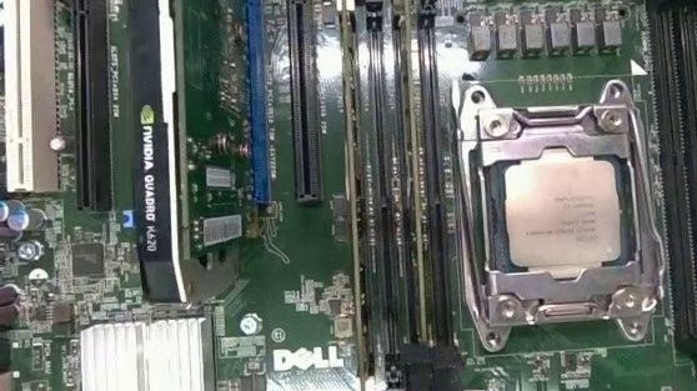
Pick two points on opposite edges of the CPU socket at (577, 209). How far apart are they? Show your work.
Physical span ≈ 7.6 cm
Edge pixels: (459, 218), (653, 204)
Apparent span = √((653 - 459)² + (218 - 204)²) = 195 px
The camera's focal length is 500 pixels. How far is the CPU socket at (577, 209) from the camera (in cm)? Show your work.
Distance from the camera = focal length · physical span / apparent span = 500 · 7.6 / 195 = 19.5 cm
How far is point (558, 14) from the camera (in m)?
0.198
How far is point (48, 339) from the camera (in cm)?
18.7
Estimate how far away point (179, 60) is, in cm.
12.4
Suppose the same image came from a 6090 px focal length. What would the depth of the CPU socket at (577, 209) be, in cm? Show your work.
Distance from the camera = focal length · physical span / apparent span = 6090 · 7.6 / 195 = 237.4 cm
